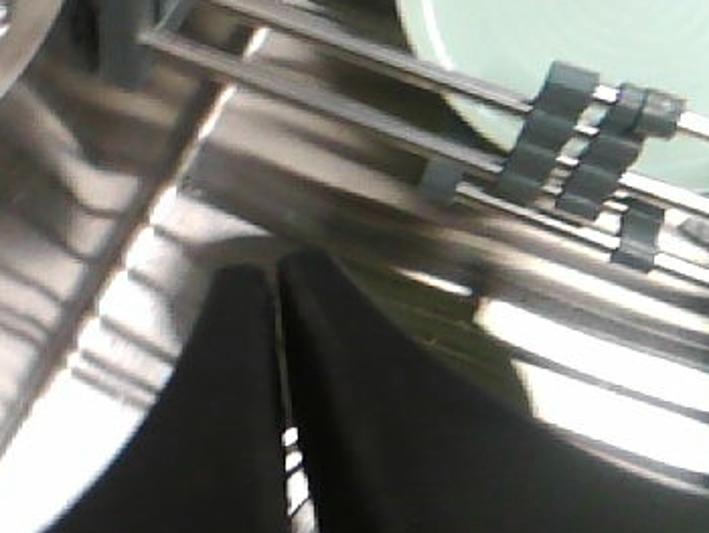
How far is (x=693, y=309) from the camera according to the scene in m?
0.505

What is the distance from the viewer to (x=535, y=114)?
0.314m

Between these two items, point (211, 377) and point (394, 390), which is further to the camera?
point (211, 377)

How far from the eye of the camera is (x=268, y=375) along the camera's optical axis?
106 millimetres

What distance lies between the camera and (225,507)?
85mm

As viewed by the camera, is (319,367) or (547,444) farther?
(319,367)

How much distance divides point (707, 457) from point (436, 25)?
23.9 centimetres

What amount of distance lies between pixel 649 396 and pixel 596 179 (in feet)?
0.649

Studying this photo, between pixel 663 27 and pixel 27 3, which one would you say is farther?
pixel 663 27

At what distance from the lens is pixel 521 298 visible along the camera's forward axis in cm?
50.0

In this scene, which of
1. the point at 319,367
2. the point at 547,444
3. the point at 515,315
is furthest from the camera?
the point at 515,315

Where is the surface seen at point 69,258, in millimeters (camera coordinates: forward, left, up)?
(436, 126, 3)

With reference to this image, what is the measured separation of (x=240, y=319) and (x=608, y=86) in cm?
23.1

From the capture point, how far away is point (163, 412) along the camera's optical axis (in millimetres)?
95

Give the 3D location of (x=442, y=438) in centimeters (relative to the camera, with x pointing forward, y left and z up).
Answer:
(7.4, -0.6, -1.2)

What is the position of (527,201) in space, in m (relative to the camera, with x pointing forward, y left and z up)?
(0.342, -0.057, 0.022)

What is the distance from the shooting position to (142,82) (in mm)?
354

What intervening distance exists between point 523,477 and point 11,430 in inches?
16.25

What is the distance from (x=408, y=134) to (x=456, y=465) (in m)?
0.282

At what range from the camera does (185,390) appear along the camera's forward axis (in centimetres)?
9.9

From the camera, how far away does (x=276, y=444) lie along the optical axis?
9.6 cm

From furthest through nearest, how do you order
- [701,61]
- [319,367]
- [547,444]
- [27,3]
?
[701,61], [27,3], [319,367], [547,444]
